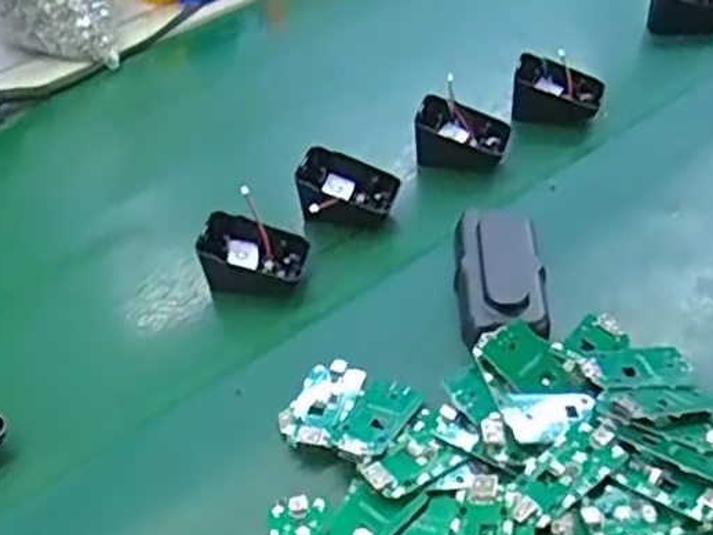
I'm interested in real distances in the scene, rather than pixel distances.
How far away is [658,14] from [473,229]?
0.34 meters

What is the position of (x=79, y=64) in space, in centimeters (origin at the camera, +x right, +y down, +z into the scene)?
(-25.4, -18.6, 78.1)

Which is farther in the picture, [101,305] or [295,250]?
[101,305]

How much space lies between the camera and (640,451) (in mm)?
422

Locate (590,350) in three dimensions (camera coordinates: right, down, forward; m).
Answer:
(0.135, 0.049, 0.496)

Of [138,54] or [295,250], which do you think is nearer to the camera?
[295,250]

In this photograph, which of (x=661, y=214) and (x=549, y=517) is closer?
(x=549, y=517)

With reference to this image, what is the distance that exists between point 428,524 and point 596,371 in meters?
0.13

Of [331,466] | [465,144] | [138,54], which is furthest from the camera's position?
[138,54]

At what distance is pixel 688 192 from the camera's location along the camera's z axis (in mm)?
594

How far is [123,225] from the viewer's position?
0.74 meters

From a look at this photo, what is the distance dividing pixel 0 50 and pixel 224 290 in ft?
1.49

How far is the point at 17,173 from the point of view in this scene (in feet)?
2.33

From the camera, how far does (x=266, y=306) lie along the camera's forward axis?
552 mm

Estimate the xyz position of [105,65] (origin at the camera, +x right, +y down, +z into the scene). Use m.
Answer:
(-0.232, -0.186, 0.786)

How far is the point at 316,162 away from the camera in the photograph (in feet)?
1.97

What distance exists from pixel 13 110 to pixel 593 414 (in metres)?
0.56

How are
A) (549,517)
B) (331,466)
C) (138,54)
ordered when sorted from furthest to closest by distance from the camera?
(138,54) > (331,466) > (549,517)

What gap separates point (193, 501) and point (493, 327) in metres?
0.19

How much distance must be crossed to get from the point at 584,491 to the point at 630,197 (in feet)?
0.81

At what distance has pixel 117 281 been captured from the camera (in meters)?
0.72

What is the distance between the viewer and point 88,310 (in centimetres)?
71.0

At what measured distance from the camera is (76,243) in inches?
28.16
